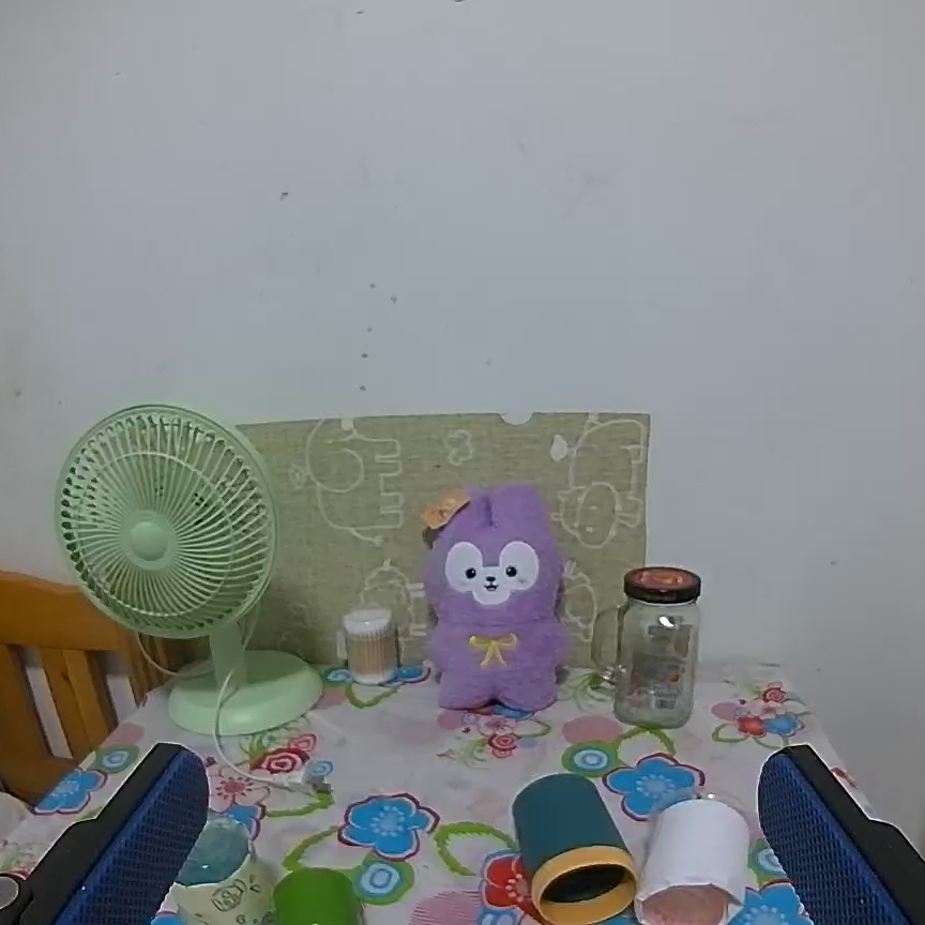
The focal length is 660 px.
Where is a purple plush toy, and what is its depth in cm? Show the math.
Pixel: (491, 579)
Edges: (489, 488), (502, 703)
Span in the image = sqrt((502 - 489)**2 + (703 - 488)**2) = 215 px
Actual span ~ 22.3 cm
Distance = focal length * actual span / span in the image = 660 * 22.3 / 215 = 68.5 cm
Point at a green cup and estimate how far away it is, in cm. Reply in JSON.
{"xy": [319, 918], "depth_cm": 33.1}
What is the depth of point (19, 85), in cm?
57.8
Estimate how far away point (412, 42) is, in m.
0.57
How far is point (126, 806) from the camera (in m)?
0.09
